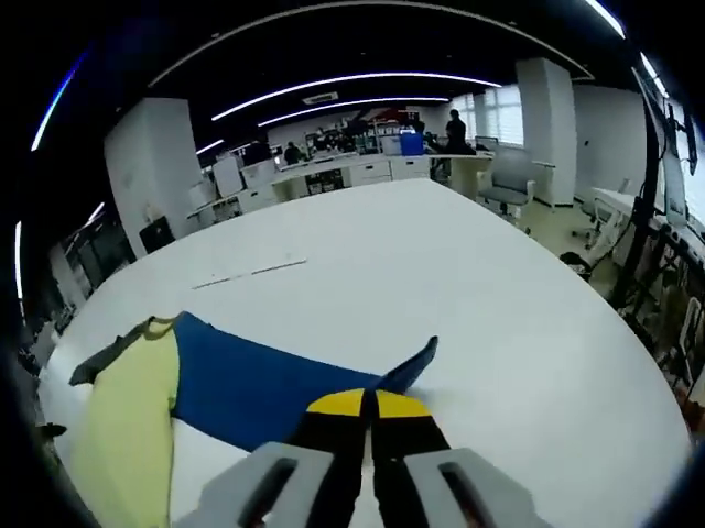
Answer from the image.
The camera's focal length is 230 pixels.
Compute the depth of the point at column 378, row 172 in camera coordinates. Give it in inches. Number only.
80.4
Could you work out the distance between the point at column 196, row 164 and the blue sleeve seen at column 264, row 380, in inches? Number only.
145.2
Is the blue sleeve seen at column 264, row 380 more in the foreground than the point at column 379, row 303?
yes
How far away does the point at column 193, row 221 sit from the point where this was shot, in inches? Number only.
89.9
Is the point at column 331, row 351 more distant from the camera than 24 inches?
no
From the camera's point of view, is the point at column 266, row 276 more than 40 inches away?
no
